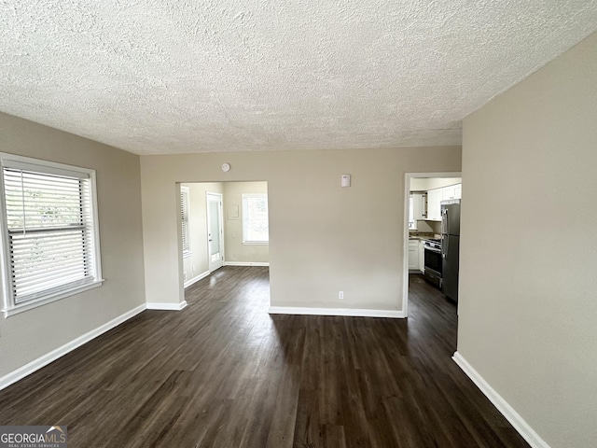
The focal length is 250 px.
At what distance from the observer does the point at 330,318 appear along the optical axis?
3.65 m

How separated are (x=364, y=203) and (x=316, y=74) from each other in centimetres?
227

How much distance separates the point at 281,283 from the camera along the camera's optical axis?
12.5ft

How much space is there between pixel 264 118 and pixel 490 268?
2.39 m

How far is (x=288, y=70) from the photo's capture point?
1.57 metres

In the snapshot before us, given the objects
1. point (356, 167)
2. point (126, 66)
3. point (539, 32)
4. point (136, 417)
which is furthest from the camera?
point (356, 167)

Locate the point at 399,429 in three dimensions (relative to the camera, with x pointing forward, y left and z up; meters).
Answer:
(1.76, -0.72, -1.47)

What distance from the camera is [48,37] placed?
1257 millimetres

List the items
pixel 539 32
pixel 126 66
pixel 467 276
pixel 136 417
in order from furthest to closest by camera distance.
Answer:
1. pixel 467 276
2. pixel 136 417
3. pixel 126 66
4. pixel 539 32

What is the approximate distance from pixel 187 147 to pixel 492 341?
3983mm

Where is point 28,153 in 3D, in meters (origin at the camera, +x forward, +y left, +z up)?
(2.38, 2.61, 0.68)

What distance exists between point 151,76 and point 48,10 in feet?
1.78

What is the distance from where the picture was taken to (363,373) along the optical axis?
2385 millimetres

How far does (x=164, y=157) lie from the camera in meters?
3.87

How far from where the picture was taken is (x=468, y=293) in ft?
7.67

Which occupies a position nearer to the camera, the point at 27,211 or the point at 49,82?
the point at 49,82

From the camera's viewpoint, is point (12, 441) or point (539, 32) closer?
point (539, 32)

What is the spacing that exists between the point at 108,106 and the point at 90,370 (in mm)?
2528

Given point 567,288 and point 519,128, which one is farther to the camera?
point 519,128

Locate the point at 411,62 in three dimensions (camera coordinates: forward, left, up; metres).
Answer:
(1.49, -0.68, 0.98)

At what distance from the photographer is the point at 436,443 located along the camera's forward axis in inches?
65.1

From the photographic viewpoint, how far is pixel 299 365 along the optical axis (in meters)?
2.52

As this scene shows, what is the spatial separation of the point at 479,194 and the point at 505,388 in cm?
154
